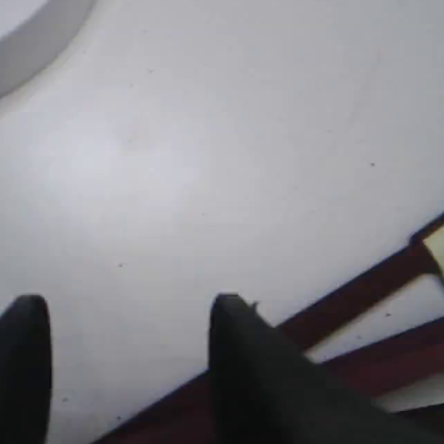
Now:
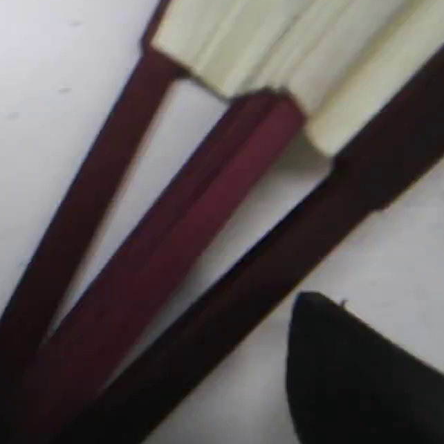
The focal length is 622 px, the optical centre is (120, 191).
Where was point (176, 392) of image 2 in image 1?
out of view
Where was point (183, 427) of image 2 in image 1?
out of view
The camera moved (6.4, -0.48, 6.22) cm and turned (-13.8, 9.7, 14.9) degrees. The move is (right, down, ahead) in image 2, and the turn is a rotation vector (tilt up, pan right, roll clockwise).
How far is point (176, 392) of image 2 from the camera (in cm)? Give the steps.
In image 1: out of view, so can't triangulate
Depth by eye ~ 14.0 cm
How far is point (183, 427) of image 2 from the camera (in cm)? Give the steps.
In image 1: out of view, so can't triangulate
Depth by eye ~ 14.3 cm
